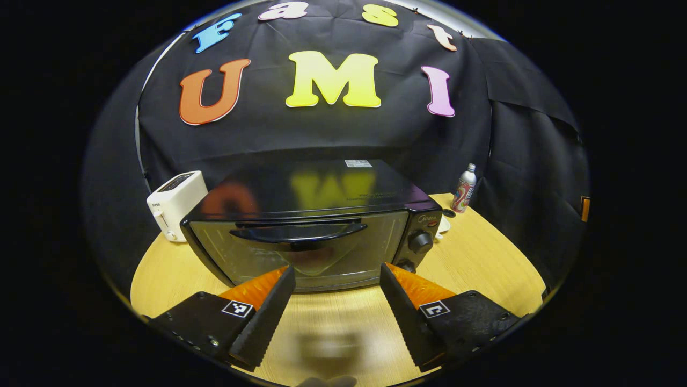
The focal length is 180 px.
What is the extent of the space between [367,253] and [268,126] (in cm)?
50.6

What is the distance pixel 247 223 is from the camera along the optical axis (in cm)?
14.2

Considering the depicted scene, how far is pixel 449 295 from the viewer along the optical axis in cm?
7.7

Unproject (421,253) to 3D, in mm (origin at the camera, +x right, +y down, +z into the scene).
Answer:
(103, 82, 193)

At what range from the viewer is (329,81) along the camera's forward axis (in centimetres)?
44.5

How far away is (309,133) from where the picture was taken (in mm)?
506

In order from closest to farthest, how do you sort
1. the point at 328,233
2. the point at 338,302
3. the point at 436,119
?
the point at 328,233
the point at 338,302
the point at 436,119

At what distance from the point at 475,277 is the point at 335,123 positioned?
61.2 cm

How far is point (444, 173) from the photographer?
0.683m

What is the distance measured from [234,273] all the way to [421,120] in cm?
75.8

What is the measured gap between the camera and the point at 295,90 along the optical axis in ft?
1.427

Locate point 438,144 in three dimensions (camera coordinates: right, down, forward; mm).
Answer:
(414, -257, 616)

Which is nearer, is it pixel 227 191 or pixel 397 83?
pixel 227 191

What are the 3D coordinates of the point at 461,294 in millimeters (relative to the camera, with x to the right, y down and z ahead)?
(71, 66, 67)

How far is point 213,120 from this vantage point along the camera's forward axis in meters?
0.398

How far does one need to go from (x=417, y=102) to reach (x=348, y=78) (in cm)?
28.8

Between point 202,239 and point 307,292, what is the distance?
18.6 centimetres

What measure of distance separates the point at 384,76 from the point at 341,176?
544 mm

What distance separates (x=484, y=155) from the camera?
69.0 centimetres

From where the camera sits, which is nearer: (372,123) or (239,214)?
(239,214)

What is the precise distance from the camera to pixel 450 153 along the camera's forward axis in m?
0.645

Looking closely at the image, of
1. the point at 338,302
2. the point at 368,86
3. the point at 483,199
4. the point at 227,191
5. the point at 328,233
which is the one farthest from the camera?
the point at 483,199

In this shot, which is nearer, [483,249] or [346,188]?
[346,188]
